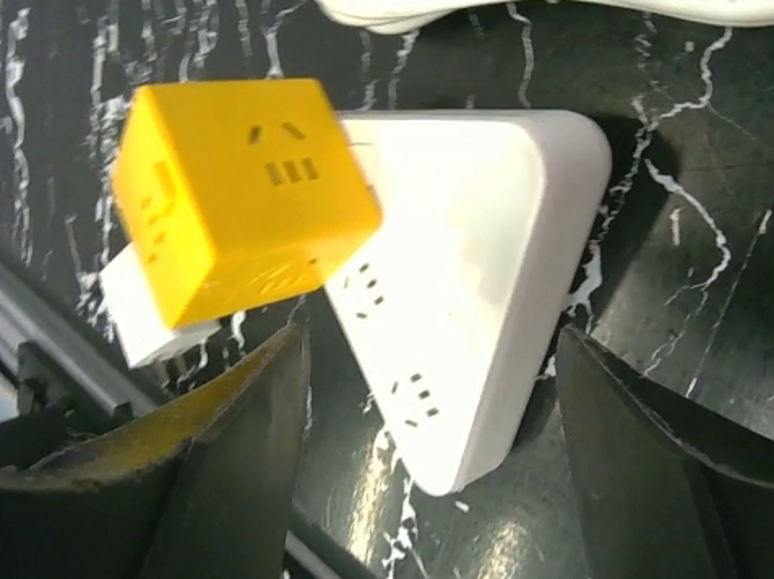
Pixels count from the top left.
Question: Which direction, right or left, is a sideways-moving arm going if it passes over the white plug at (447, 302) before the yellow cube adapter?
A. right
B. left
Answer: B

Question: If the yellow cube adapter were pushed straight toward the white plug, which way would it move from the camera's view, right or left?
A. left
B. right
Answer: B

Question: If you crop this photo from the bottom edge upward, is the white plug the last of the two to be cut away, compared with the yellow cube adapter?
A. yes
B. no
Answer: B

